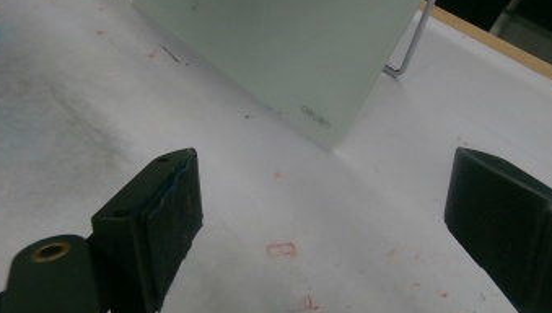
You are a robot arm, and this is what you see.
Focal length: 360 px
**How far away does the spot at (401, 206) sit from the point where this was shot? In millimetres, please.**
201 mm

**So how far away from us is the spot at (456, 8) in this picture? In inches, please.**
62 in

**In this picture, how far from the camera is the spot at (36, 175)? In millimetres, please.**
175 mm

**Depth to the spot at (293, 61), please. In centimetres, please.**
22 cm

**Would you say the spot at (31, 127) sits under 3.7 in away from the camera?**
nope

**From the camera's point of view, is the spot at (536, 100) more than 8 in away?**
yep

